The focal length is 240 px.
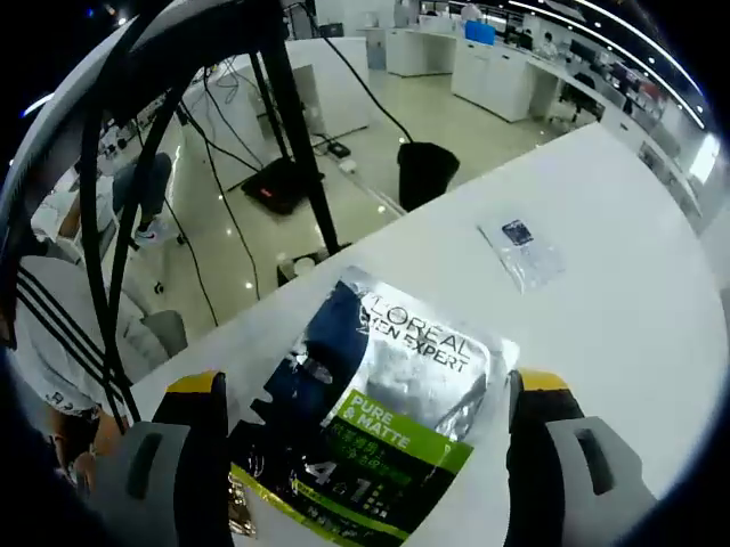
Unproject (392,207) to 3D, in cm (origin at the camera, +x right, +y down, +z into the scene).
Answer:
(12.8, -30.8, 118.4)

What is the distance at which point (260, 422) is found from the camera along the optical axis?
105mm

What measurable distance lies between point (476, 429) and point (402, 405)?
45 millimetres

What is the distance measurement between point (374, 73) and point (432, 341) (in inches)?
145.45

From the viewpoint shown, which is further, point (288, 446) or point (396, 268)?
point (396, 268)

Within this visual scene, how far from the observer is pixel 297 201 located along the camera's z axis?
3.940ft

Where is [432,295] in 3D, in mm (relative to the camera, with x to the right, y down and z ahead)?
(40, 16, 142)

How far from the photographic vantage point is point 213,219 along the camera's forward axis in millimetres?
1240

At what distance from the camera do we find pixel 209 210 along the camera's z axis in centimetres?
128.8

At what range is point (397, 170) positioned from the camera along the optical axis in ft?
4.379

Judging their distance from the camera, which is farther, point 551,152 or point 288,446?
point 551,152

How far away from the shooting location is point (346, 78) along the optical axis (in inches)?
47.00

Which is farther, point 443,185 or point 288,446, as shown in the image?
point 443,185

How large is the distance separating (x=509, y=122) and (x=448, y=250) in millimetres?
2512

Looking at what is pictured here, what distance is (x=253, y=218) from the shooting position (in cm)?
120.4

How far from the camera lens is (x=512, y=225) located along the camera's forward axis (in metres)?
0.167

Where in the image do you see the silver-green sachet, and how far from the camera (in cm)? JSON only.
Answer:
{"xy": [371, 429], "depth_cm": 10.3}

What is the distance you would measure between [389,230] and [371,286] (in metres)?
0.046
